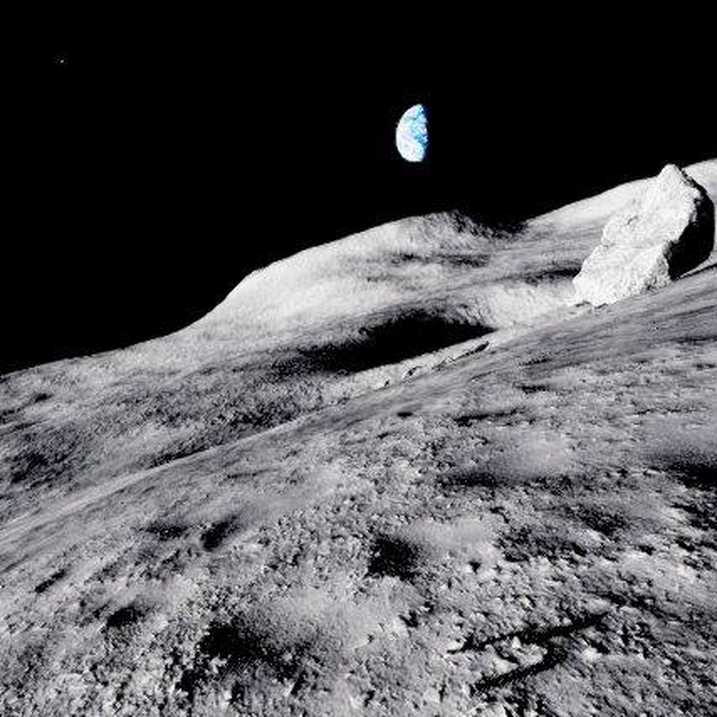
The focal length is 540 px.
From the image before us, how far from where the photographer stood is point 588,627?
198 centimetres

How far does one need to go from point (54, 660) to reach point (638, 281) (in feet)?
91.3

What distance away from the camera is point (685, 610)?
190cm

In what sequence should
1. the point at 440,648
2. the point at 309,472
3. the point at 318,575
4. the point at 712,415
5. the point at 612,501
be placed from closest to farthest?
the point at 440,648, the point at 612,501, the point at 318,575, the point at 712,415, the point at 309,472

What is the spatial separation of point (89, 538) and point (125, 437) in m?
75.7

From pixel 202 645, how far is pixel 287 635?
54cm

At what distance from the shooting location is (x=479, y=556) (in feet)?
9.29

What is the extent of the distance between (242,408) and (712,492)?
74.1 metres

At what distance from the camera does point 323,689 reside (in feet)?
6.92

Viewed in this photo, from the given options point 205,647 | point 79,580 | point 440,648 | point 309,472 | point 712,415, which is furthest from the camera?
point 309,472

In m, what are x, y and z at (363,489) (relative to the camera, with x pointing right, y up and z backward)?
(0.05, -1.22, -4.77)

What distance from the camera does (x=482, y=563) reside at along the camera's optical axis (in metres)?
2.75

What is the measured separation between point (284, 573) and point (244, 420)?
64.7m

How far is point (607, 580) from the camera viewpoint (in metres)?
2.25

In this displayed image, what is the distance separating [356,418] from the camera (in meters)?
12.2

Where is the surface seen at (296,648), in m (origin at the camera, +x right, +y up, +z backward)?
(-0.31, -1.44, -2.48)

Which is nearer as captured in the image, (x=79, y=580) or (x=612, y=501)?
(x=612, y=501)

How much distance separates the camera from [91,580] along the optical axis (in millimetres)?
4858

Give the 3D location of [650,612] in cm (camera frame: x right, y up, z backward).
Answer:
(115, -100, -195)

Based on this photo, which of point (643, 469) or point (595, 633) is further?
point (643, 469)

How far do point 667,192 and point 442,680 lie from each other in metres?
31.8

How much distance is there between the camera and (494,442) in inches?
194

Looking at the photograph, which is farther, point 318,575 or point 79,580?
point 79,580
